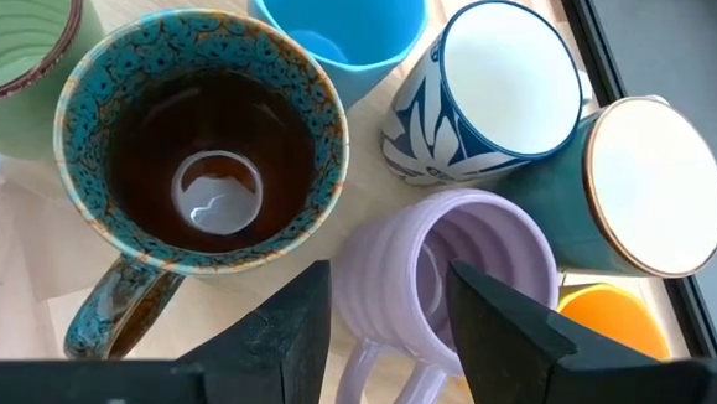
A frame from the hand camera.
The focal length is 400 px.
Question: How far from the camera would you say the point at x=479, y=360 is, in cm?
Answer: Approximately 8.3 cm

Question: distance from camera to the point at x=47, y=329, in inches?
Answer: Approximately 9.7 in

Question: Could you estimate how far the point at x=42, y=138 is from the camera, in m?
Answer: Approximately 0.174 m

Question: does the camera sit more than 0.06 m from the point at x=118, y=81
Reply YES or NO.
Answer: YES

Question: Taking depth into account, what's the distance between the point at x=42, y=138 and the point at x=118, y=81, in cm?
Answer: Approximately 5.6 cm

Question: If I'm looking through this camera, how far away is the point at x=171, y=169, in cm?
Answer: Approximately 22.7 cm

